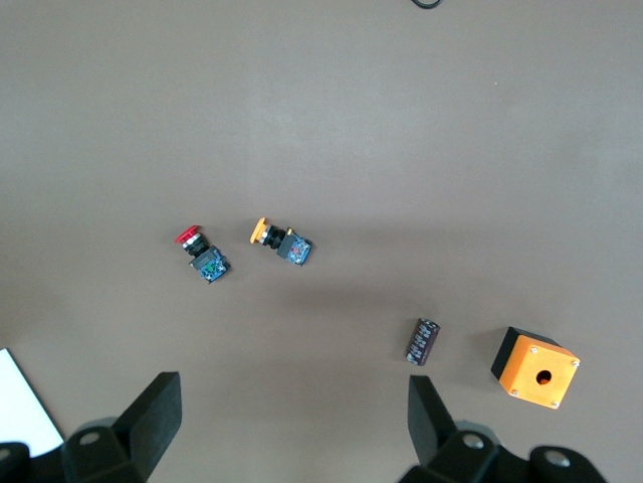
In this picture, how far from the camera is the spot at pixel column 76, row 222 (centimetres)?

55.2 centimetres

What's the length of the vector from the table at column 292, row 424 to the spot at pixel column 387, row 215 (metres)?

0.353 metres

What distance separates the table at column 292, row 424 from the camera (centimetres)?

60.3 centimetres

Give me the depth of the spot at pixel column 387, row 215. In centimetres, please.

54.1 centimetres

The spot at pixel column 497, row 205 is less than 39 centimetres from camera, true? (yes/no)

no

